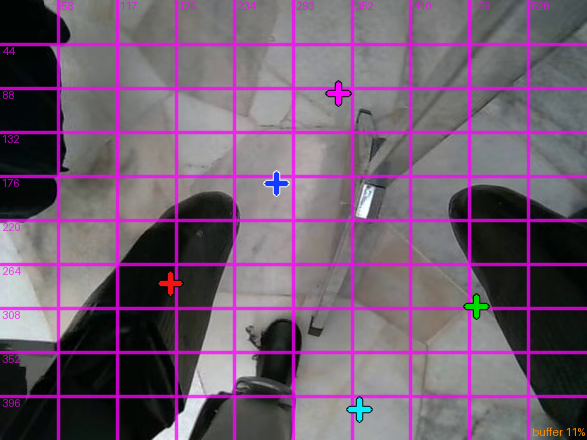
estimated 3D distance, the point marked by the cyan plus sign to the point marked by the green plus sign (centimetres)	27.7
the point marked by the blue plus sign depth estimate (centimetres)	70.2
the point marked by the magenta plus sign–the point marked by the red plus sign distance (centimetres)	70.5
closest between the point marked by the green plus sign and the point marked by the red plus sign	point marked by the red plus sign
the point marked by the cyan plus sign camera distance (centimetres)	65.3
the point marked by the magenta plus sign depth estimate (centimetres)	71.5
